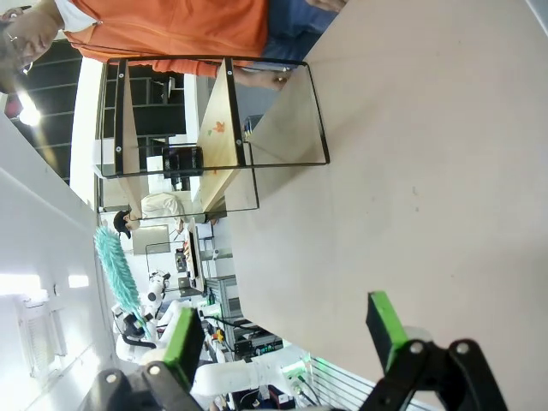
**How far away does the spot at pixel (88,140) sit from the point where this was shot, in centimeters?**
Approx. 490.4 centimeters

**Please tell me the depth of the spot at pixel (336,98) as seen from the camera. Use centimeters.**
Approx. 46.8 centimeters

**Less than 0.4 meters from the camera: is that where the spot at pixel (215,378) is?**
No

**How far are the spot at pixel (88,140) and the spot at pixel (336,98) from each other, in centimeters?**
Approx. 579.1 centimeters

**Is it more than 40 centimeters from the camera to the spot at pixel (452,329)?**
No

